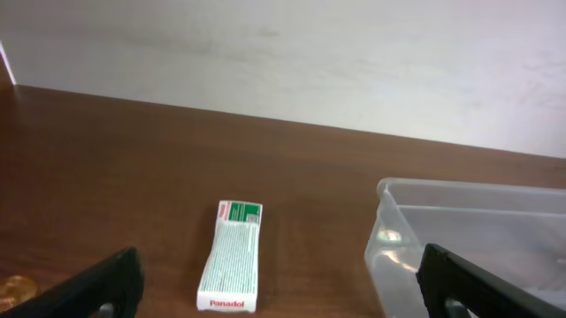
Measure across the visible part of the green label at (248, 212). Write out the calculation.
Actual span ≈ 3.3 cm
Edge pixels: (230, 210), (259, 214)
Span in the image = √((259 − 230)² + (214 − 210)²) = 29 px
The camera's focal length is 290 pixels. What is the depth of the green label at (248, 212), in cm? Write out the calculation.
Distance = focal length × actual span ÷ span in the image = 290 × 3.3 ÷ 29 = 33.0 cm
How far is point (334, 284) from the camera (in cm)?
29.6
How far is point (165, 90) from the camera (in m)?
0.596
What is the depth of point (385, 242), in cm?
28.6
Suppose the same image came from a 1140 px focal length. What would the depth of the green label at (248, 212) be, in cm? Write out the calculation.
Distance = focal length × actual span ÷ span in the image = 1140 × 3.3 ÷ 29 = 129.7 cm
